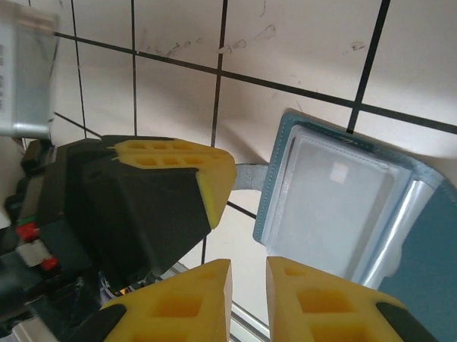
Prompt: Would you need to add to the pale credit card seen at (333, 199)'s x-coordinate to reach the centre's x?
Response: No

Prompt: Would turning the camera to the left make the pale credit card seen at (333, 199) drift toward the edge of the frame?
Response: Yes

